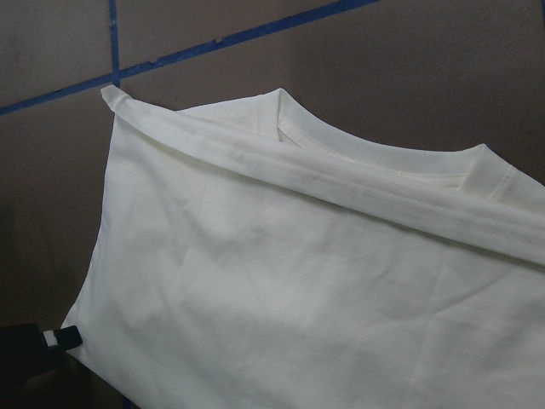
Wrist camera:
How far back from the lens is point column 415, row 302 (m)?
Approximately 0.290 m.
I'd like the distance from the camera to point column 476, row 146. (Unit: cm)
Approximately 27.6 cm.
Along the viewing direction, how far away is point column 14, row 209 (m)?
Approximately 0.483 m.
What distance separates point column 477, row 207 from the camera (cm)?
Approximately 27.2 cm.
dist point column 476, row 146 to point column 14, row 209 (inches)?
Approximately 20.0 in.
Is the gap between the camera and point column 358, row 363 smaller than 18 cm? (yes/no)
No.
